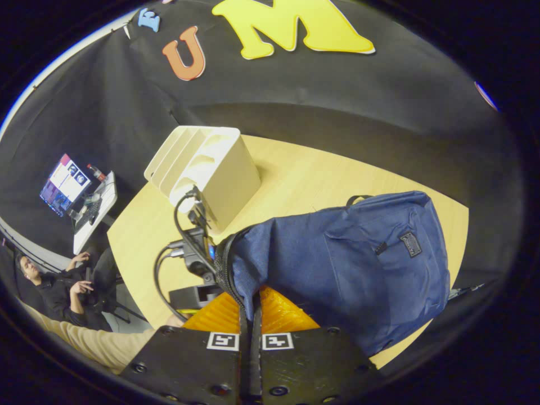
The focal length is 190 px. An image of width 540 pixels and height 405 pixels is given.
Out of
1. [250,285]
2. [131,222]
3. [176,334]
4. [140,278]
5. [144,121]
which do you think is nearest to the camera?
[176,334]

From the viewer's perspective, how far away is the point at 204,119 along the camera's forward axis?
32.82 inches

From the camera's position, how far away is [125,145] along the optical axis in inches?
36.93

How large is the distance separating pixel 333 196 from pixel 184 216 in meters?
0.47

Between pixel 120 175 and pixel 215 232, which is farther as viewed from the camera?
pixel 120 175

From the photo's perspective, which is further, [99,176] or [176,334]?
[99,176]

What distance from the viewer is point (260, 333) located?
0.07 m

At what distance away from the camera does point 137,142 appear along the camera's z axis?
3.243ft

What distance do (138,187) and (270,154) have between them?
1200 mm

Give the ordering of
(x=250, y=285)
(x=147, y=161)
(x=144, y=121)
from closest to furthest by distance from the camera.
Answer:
(x=250, y=285) → (x=144, y=121) → (x=147, y=161)

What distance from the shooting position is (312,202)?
45.8cm

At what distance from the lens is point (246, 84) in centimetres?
46.6

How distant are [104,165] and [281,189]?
1.32 metres

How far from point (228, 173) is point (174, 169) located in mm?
198

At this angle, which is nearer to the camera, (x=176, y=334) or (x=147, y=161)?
(x=176, y=334)

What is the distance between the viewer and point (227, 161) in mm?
384

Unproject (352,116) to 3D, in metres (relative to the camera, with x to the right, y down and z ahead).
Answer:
(0.199, -0.231, 0.362)

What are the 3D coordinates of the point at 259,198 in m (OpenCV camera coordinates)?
(-0.028, -0.013, 0.515)

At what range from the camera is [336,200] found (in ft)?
1.44

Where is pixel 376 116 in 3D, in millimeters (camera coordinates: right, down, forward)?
(237, -217, 314)

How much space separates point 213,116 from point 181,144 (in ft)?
1.05

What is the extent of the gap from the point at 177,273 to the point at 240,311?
467 millimetres

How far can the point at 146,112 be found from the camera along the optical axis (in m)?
0.88
